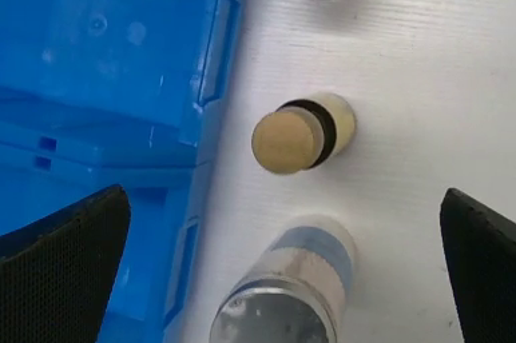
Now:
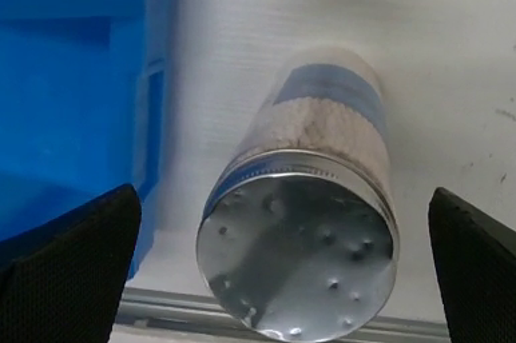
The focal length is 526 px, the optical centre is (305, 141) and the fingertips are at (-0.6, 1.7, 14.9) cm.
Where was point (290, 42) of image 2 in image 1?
[290, 209]
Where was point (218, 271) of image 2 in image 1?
out of view
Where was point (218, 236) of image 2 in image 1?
[222, 330]
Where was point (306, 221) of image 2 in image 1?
[279, 323]
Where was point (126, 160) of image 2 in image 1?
[163, 287]
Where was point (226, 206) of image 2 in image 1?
[229, 310]
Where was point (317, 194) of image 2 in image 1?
[288, 306]
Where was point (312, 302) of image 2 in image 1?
out of view
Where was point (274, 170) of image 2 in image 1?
[262, 288]
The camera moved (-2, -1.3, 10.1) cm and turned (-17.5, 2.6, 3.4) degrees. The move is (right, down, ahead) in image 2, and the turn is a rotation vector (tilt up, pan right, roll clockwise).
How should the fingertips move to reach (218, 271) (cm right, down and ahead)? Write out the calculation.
In image 1: out of view, so can't triangulate
Depth ≈ 14.9 cm
Right of the camera = (x - centre x) × depth / focal length = (218 - 305) × 14.9 / 526 = -2.5 cm
Down from the camera = (y - centre y) × depth / focal length = (271 - 141) × 14.9 / 526 = 3.7 cm
Offset = (right, down, depth) - fingertips = (-2.5, 3.7, 14.9) - (-0.6, 1.7, 14.9) = (-1.9, 2.0, 0.0) cm
Is that point where the fingertips would close? maybe
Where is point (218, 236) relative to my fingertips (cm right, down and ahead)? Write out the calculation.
In image 1: (222, 330)
Lens distortion: small
Corrected for the turn = (222, 330) rotated by (17.5, -2.6, -3.4) degrees = (209, 168)
Shift in y = 168 - 236 = -68 px
Pixels from centre = 168 - 141 = 27 px
Depth = (focal length × move down - pixels from centre × move ahead) / shift = (526 × (-1.3) - 27 × 10.1) / (-68) = (-683.8 - 272.7) / (-68) = -956.5 / (-68) = 14.1 cm
Right of the camera = (x - centre x) × depth / focal length = (218 - 305) × 14.1 / 526 = -2.3 cm
Down from the camera = (y - centre y) × depth / focal length = (236 - 141) × 14.1 / 526 = 2.5 cm
Offset = (right, down, depth) - fingertips = (-2.3, 2.5, 14.1) - (-0.6, 1.7, 14.9) = (-1.7, 0.8, -0.8) cm
Is that point where the fingertips would close? yes
